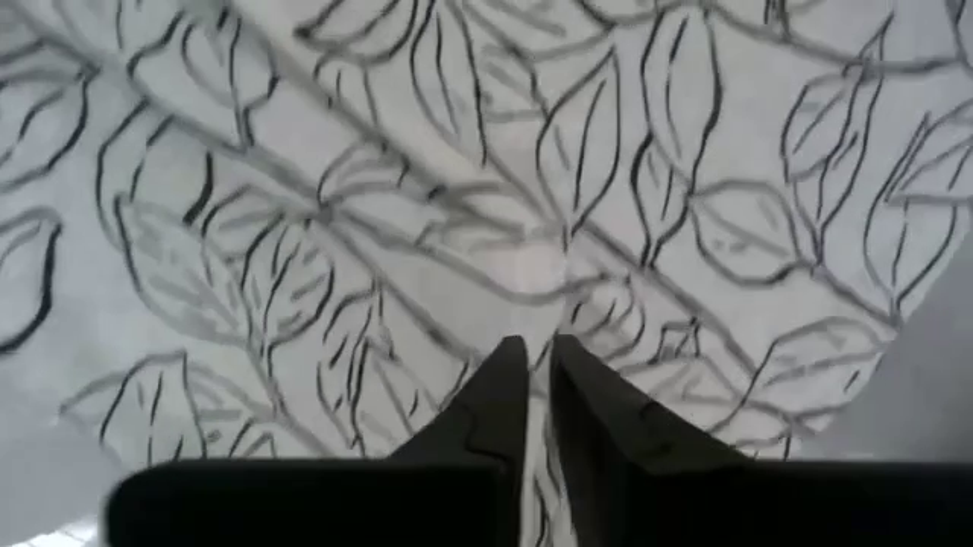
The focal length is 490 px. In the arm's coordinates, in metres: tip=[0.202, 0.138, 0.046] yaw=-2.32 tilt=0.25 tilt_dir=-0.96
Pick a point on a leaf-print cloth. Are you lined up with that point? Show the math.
Leaf-print cloth: at (400, 180)
Going straight down, the gripper lands at: (514, 318)
Error right in the picture ≈ -0.034 m
Error up in the picture ≈ 0.042 m
Picture right, in the arm's axes = (cos(yaw), sin(yaw)) = (cos(-2.32), sin(-2.32)) = (-0.681, -0.732)
Picture up, in the arm's axes = (-sin(yaw), cos(yaw)) = (0.732, -0.681)
Move = error right * picture right + error up * picture up = -0.034 * (-0.681, -0.732) + 0.042 * (0.732, -0.681) = (0.054, -0.004) m
Target = tip + move = (0.202, 0.138) + (0.054, -0.004) = (0.256, 0.134) m
Distance to move = sqrt(0.054^2 + (-0.004)^2) = 0.054 m
Lined up (within 0.02 m)? 0.054 >= 0.02, so no
